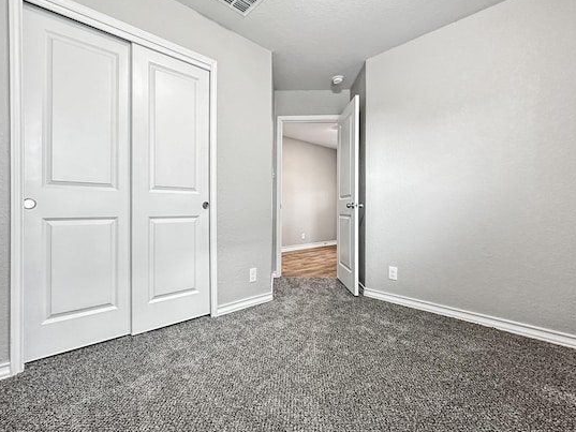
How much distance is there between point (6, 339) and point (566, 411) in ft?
8.42

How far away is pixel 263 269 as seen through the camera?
98.7 inches

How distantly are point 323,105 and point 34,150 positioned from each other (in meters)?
3.06

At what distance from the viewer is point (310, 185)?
649cm

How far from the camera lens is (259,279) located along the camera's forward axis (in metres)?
2.47

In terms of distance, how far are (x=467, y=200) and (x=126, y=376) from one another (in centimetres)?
255

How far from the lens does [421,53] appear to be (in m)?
2.42

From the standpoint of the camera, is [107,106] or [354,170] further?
[354,170]

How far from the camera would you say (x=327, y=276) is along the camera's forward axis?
3.62 metres

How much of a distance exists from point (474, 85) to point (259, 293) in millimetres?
2436

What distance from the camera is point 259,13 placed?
2.01m

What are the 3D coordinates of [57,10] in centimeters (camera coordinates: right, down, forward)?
(-128, -114, 137)

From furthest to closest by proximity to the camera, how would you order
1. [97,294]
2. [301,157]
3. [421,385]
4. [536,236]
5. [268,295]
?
[301,157]
[268,295]
[536,236]
[97,294]
[421,385]

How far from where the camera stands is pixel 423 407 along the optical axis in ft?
3.92

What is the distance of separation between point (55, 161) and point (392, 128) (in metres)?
2.63

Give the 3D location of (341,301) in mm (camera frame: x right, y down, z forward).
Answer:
(488, 797, 2591)

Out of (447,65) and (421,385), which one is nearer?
(421,385)

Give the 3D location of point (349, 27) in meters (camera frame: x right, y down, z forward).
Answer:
(0.50, -1.58, 2.24)

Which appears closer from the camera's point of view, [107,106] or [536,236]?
[107,106]

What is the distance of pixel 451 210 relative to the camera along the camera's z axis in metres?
2.29

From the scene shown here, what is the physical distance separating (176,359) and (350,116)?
2.64 m

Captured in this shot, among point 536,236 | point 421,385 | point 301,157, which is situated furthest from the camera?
point 301,157

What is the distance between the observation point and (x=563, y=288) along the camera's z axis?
1.87 m
